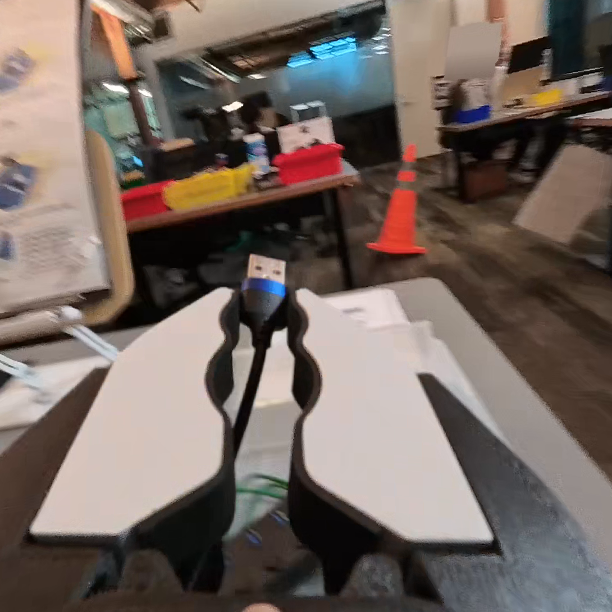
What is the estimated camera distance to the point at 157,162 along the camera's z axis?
290.9 centimetres

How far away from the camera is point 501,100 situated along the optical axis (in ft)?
14.126

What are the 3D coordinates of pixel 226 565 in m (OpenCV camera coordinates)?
(-0.049, 0.156, 0.261)

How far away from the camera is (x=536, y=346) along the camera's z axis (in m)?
1.852

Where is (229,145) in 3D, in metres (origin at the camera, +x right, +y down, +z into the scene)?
(-0.481, -0.967, 2.765)

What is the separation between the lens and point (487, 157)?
176.40 inches

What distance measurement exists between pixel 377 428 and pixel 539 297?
2.406 meters

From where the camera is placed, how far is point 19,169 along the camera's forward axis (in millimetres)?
499

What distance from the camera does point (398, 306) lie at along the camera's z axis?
2.219ft

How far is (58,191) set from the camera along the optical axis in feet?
1.619

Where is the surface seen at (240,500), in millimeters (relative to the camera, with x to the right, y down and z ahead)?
(-56, 163, 366)

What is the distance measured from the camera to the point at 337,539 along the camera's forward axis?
0.071 meters

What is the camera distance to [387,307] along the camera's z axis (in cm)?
67.7
